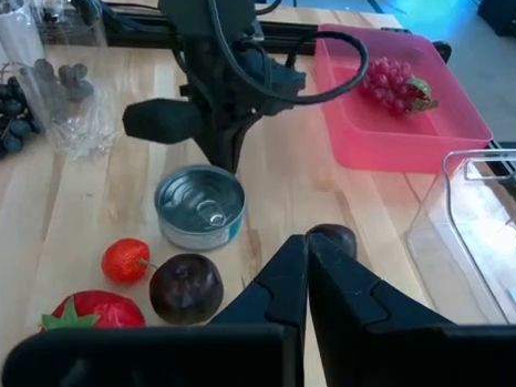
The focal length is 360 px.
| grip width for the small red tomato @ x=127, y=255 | 37 mm. |
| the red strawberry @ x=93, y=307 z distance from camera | 238 mm. |
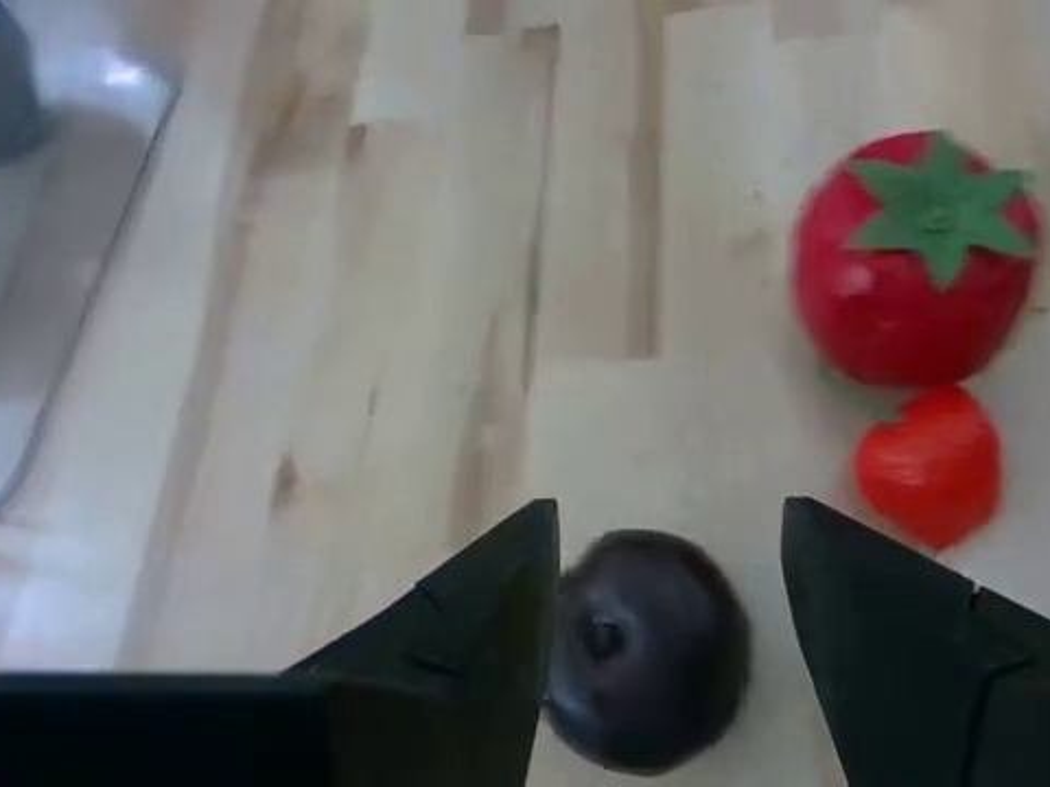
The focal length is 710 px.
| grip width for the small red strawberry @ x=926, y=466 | 37 mm. |
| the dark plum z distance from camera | 157 mm. |
